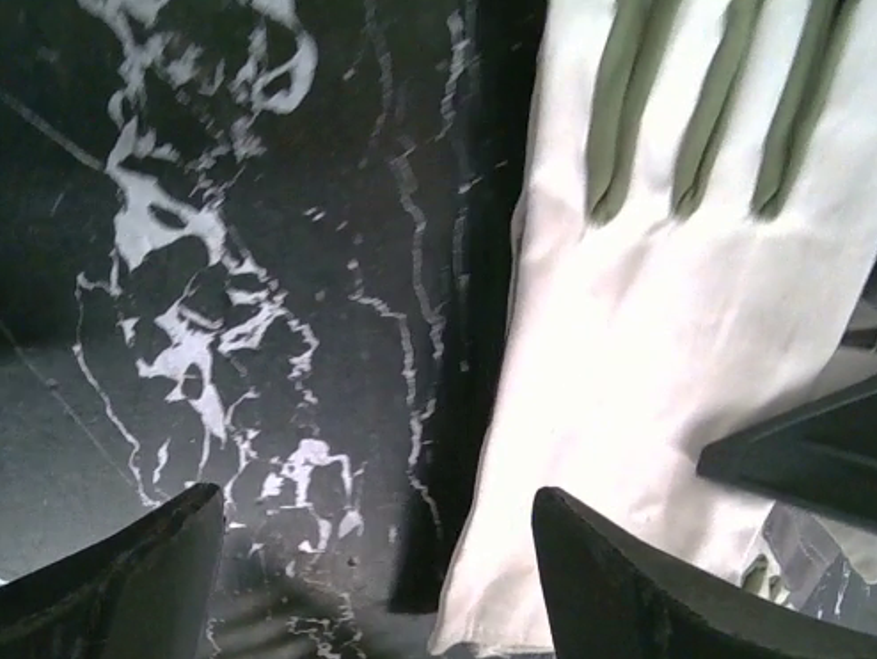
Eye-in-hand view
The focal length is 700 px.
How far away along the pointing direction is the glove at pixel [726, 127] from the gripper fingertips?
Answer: 5 inches
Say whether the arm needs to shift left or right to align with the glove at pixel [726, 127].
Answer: Right
